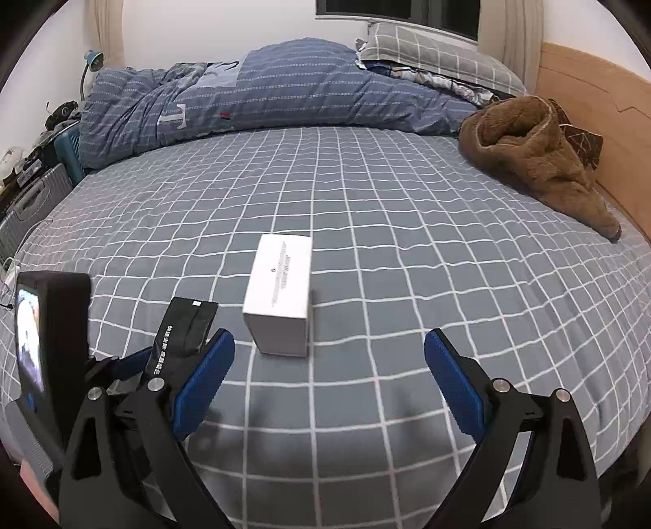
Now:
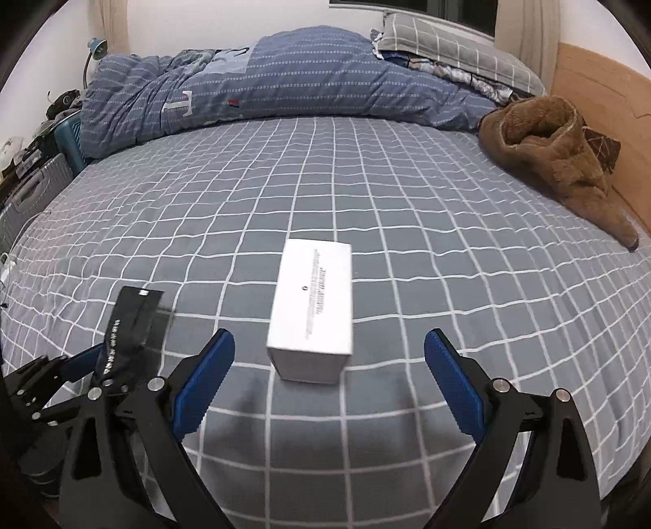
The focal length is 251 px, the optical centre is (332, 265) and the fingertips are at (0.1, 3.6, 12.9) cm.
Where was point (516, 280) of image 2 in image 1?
[480, 269]
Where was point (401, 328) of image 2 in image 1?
[363, 310]
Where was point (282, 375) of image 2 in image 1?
[261, 349]
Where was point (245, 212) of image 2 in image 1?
[235, 217]
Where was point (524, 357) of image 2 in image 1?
[484, 337]
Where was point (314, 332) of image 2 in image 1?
[278, 302]
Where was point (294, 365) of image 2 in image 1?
[269, 338]
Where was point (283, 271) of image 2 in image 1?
[257, 258]
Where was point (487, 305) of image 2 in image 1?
[447, 291]
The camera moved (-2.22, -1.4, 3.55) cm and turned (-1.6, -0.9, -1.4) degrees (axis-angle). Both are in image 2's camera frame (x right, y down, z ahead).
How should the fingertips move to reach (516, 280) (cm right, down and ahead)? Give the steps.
In image 1: (480, 269)
Lens distortion: too large to triangulate
Estimated depth ≈ 21.7 cm
Right of the camera ≈ 19.9 cm
Down from the camera ≈ 1.6 cm
From the fingertips = (right, down, depth) − fingertips = (19.9, 1.6, 21.7) − (0.1, 3.6, 12.9) = (19.8, -2.0, 8.8) cm
Between the fingers? no
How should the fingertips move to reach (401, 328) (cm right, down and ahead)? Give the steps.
In image 1: (363, 310)
Lens distortion: too large to triangulate
Estimated depth ≈ 18.5 cm
Right of the camera ≈ 5.4 cm
Down from the camera ≈ 4.9 cm
From the fingertips = (right, down, depth) − fingertips = (5.4, 4.9, 18.5) − (0.1, 3.6, 12.9) = (5.3, 1.3, 5.6) cm
Between the fingers? no
